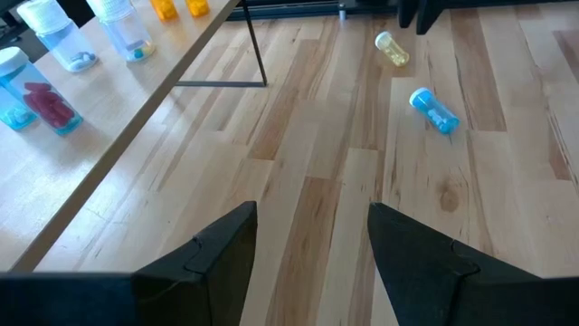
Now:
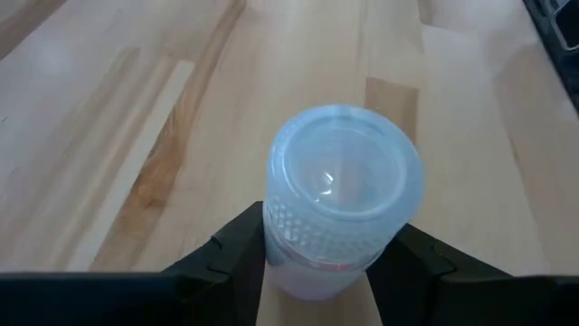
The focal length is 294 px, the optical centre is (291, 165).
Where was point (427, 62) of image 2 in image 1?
out of view
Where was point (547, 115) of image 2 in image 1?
out of view
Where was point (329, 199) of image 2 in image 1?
out of view
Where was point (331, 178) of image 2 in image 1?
out of view
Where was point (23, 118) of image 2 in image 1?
out of view
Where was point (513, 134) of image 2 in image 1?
out of view
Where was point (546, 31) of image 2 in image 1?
out of view
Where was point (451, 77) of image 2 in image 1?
out of view
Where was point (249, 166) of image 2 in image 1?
out of view
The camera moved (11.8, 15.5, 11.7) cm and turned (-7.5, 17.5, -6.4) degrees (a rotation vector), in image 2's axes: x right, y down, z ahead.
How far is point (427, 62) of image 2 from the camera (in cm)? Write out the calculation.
Same point in image 1: out of view, so can't triangulate
Estimated depth ≈ 19.3 cm
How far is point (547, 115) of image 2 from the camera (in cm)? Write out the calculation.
Same point in image 1: out of view, so can't triangulate
Estimated depth ≈ 18.2 cm
